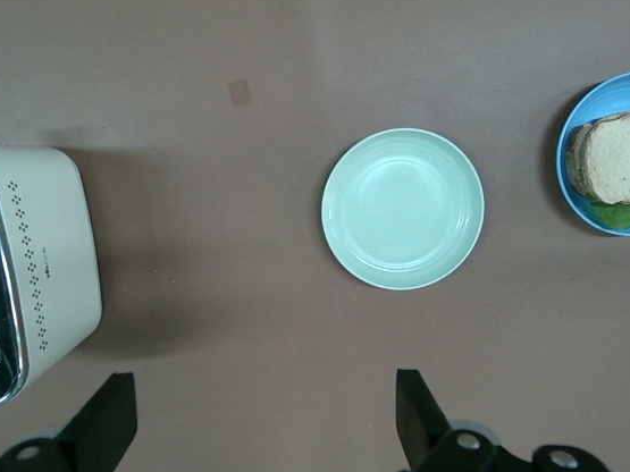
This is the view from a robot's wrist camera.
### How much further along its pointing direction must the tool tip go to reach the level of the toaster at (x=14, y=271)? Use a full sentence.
The remaining forward travel before the fingers are even with the toaster at (x=14, y=271) is 9.1 inches.

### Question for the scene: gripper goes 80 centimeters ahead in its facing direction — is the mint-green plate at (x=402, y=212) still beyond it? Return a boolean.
false

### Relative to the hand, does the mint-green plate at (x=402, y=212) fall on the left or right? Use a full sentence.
With respect to the fingers, the mint-green plate at (x=402, y=212) is located on the right.

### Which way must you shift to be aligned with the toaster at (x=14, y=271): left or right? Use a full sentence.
Measured against the claw, the toaster at (x=14, y=271) lies left.

